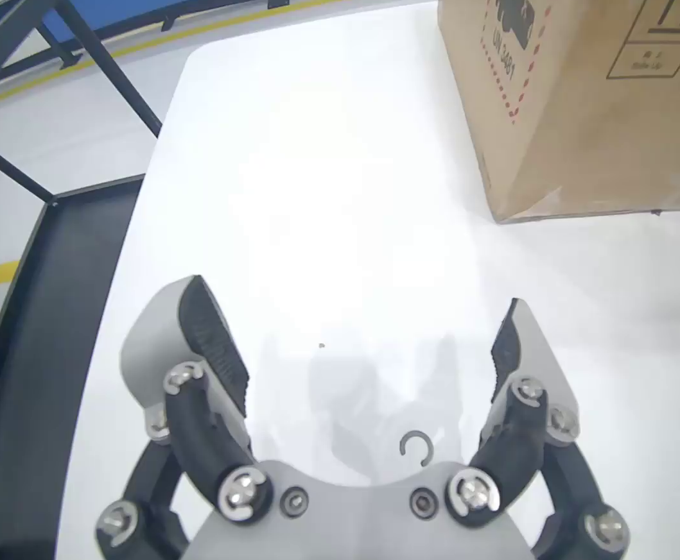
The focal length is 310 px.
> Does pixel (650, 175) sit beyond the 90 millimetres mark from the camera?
yes
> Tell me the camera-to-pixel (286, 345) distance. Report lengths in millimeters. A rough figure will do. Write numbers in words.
two hundred five millimetres
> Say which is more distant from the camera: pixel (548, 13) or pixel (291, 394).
pixel (291, 394)
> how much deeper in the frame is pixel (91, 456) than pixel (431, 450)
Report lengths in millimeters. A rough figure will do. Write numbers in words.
thirty-five millimetres
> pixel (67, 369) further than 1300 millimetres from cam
no
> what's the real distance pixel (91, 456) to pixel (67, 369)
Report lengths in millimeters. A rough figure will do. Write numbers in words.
four hundred forty-two millimetres
